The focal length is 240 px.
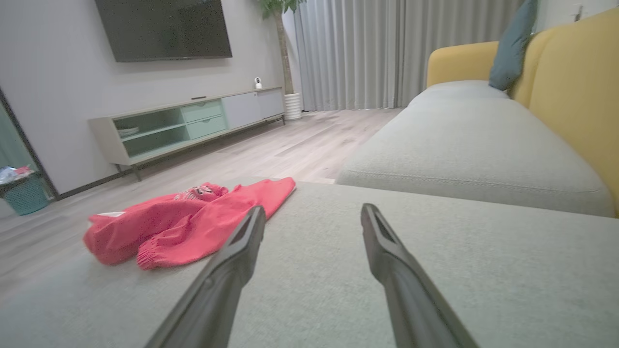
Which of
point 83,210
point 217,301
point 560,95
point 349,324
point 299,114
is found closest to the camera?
point 217,301

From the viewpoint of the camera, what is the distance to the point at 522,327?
0.163 metres

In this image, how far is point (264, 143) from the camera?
2.454m

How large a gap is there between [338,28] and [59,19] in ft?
10.170

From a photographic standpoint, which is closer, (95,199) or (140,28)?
(95,199)

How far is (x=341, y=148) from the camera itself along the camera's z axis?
6.392 ft

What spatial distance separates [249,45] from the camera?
302.2cm

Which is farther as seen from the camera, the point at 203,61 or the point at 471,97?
the point at 203,61

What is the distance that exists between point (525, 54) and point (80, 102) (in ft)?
9.526

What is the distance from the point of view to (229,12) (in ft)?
8.836

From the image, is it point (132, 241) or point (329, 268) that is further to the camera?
point (132, 241)

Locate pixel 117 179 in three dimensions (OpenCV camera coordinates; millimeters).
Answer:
(-1604, -116, 1953)

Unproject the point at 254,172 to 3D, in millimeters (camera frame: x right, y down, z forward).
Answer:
(-386, -145, 1675)

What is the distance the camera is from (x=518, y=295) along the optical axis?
186 mm

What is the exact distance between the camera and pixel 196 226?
12.70 inches

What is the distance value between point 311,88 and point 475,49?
245.3 centimetres

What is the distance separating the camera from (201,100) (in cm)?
216.5

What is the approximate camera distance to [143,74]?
6.681 feet

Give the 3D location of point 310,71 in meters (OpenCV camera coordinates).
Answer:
(0.021, -1.998, 3.872)

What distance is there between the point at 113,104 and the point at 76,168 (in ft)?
1.894

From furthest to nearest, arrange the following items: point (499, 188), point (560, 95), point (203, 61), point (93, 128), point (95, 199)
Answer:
point (203, 61), point (93, 128), point (95, 199), point (560, 95), point (499, 188)

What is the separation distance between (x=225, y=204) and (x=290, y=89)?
3.490 metres

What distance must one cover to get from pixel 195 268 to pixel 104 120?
6.536ft
